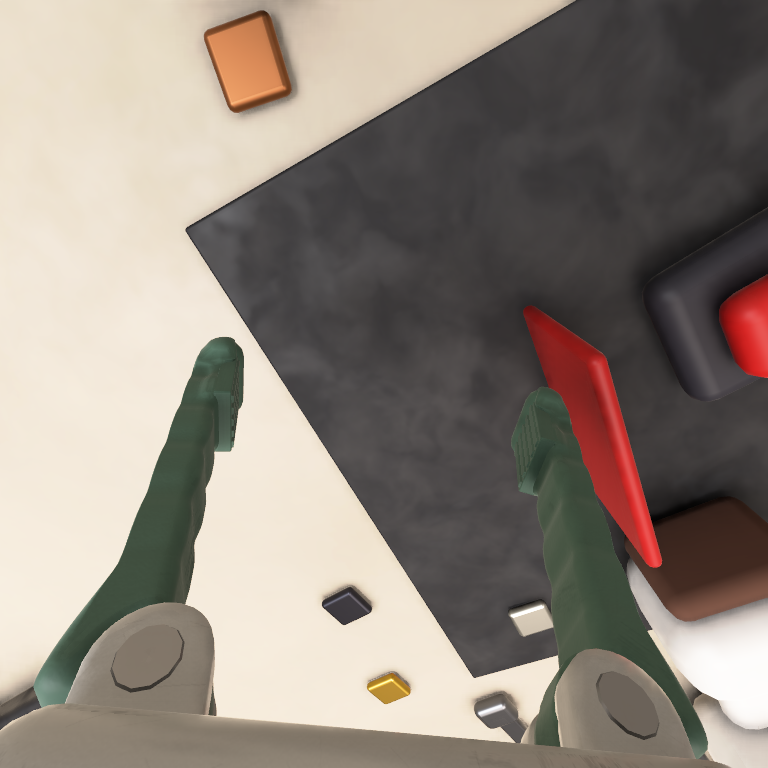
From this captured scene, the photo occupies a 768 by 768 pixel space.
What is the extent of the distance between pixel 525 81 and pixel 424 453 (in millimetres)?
220

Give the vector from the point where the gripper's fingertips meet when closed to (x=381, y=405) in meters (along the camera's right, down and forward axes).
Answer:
(-0.002, 0.010, 0.091)

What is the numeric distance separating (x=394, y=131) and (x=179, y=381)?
0.20m

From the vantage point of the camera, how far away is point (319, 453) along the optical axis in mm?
289

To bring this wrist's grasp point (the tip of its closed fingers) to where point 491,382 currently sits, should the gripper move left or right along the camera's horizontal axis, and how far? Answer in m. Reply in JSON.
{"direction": "right", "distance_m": 0.070}

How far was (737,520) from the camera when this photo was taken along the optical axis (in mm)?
266

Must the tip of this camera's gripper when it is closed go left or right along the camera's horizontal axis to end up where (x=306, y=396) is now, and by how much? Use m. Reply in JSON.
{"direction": "left", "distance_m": 0.052}

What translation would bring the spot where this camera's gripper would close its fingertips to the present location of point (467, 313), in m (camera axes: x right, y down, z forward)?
(0.051, -0.048, 0.065)

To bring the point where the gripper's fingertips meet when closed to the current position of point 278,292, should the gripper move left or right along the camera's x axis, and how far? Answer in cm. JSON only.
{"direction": "left", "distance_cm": 6.3}

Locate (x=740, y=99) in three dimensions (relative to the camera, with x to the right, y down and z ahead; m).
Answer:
(0.176, -0.141, 0.196)

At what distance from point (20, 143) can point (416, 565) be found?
1.223ft

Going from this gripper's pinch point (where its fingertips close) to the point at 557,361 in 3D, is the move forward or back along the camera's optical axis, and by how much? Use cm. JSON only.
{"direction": "forward", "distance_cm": 2.9}

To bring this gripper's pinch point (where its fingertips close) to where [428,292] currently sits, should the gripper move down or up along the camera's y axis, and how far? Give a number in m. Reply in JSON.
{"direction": "up", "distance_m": 0.059}

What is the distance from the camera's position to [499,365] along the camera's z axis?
0.26m

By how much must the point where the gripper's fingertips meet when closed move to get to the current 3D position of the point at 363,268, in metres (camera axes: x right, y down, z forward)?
(-0.012, -0.072, 0.055)

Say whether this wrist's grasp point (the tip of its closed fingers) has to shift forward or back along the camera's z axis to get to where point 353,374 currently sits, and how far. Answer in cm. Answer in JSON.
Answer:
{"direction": "forward", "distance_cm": 8.2}

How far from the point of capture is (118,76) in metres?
0.20

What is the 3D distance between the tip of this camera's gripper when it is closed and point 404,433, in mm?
105

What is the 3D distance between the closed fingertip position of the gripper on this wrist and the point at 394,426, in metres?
0.10

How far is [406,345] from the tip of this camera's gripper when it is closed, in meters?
0.08
